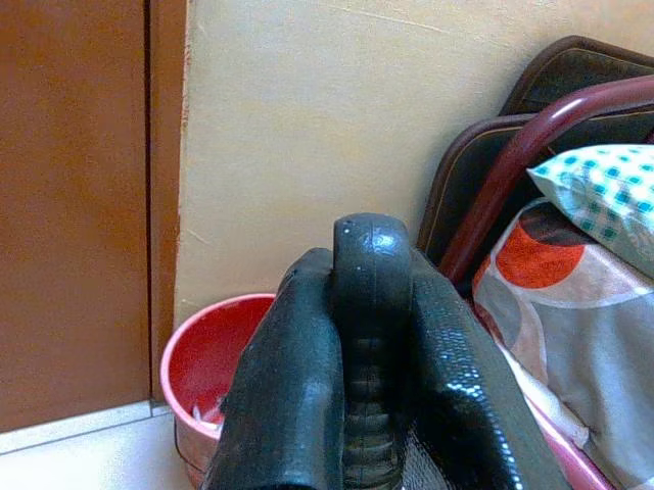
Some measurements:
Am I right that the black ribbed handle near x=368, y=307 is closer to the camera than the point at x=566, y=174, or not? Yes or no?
Yes
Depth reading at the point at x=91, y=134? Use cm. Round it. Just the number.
49
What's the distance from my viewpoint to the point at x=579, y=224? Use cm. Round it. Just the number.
57
